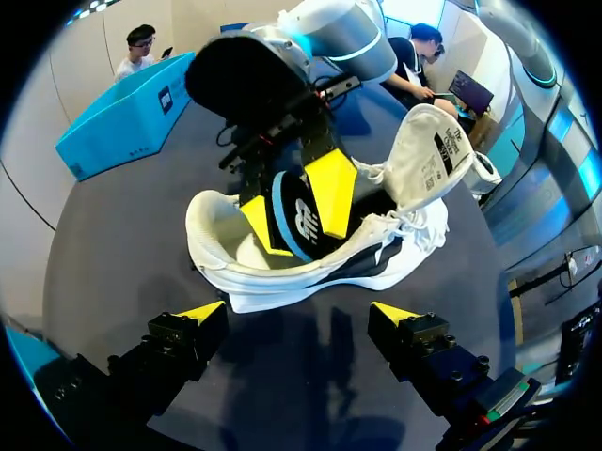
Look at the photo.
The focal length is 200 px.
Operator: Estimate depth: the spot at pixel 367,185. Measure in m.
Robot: 0.16
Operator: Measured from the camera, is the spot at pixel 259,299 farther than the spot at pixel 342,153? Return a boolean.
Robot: true
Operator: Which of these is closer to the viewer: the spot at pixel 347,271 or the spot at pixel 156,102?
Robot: spot at pixel 347,271
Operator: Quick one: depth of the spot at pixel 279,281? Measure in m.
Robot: 0.12
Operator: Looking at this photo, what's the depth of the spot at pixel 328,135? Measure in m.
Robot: 0.11
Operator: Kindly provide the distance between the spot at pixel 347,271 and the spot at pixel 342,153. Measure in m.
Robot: 0.09
